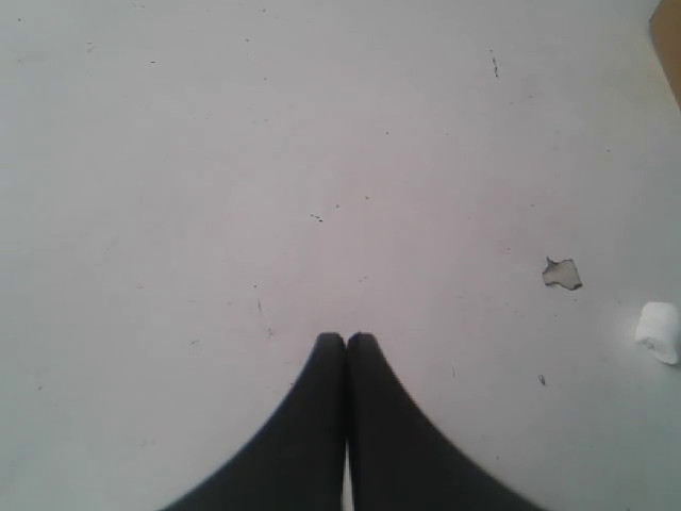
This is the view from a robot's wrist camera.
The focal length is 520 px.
Question: Determine the distance from the marshmallow @ <660, 331> to the chip @ <563, 273>. [metres] Digits only.
Answer: 0.056

Question: From this vantage point, how far off is the chip @ <563, 273> (metres)? Digits only.
Answer: 0.295

Question: What's the depth of pixel <86, 214> in this frame (metres)? Digits only.
Answer: 0.303

Question: Checking: how far is pixel <478, 187> from my camera right now (metres)? Digits only.
Answer: 0.336

Question: Tell me the distance from the viewpoint to the marshmallow @ <660, 331>. [metres] Digits only.
Answer: 0.252

